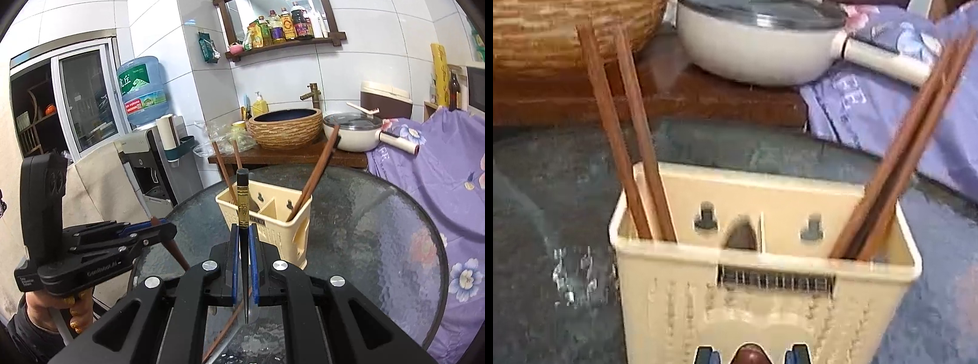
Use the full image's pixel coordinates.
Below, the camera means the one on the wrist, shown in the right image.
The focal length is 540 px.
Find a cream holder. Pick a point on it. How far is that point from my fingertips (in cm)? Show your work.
Where the fingertips would meet: at (754, 362), depth: about 13.1 cm
Cream holder: at (765, 298), depth: about 24.6 cm
Ahead = object depth - fingertip depth = 24.6 - 13.1 = 11.5 cm
Right of the fingertips: about 0.5 cm
Down from the fingertips: about 0.0 cm
Total distance = sqrt(ahead^2 + right^2 + down^2) = sqrt(11.5^2 + 0.5^2 + 0.0^2) = 11.5 cm
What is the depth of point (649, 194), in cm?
28.2
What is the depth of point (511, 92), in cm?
72.1
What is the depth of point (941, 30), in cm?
106.3
